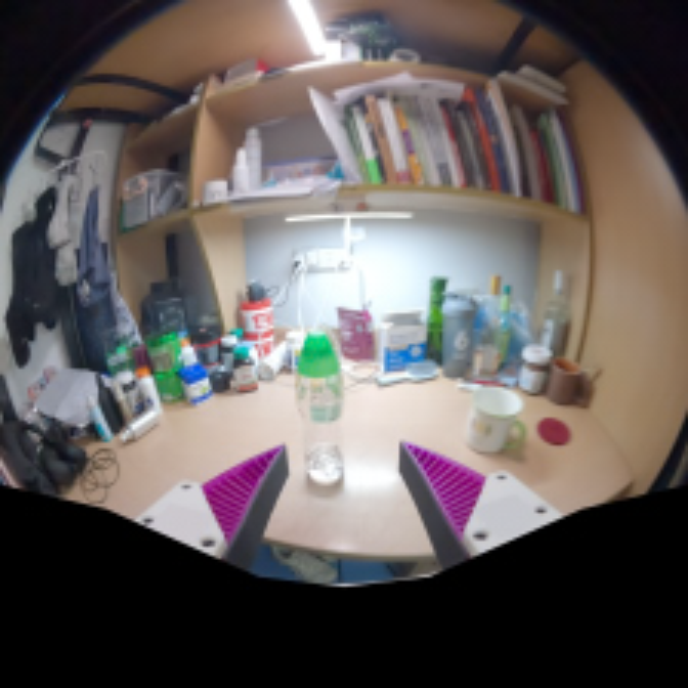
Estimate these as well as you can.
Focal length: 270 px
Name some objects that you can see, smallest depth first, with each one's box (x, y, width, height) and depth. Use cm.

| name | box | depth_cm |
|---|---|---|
| clear bottle with green cap | [295, 329, 49, 156] | 31.9 |
| white mug | [467, 387, 58, 65] | 37.3 |
| red round coaster | [538, 418, 33, 27] | 40.8 |
| book | [366, 95, 30, 89] | 41.7 |
| book | [415, 95, 37, 92] | 41.8 |
| book | [378, 98, 34, 86] | 45.0 |
| book | [393, 101, 31, 83] | 46.3 |
| book | [399, 95, 40, 89] | 47.3 |
| book | [350, 104, 31, 80] | 47.7 |
| white mug | [203, 178, 24, 28] | 49.2 |
| gray water bottle | [442, 292, 34, 86] | 59.8 |

